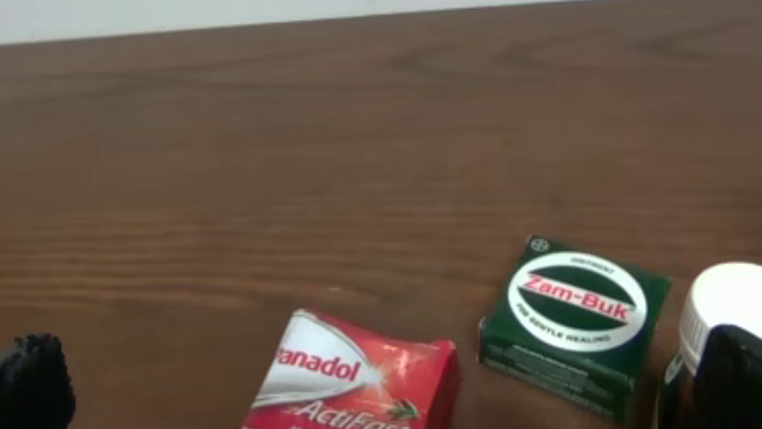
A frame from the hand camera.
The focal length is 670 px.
Question: In this image, is the box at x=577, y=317 less than 20in from the tips of the fingers?
Answer: yes

Question: how far is the packet in front of gripper along the direction its pointing
Measure in inches. Leave out the unit.
Answer: 3.7

Question: Up or down in my own frame, to aim at the packet?
Answer: down

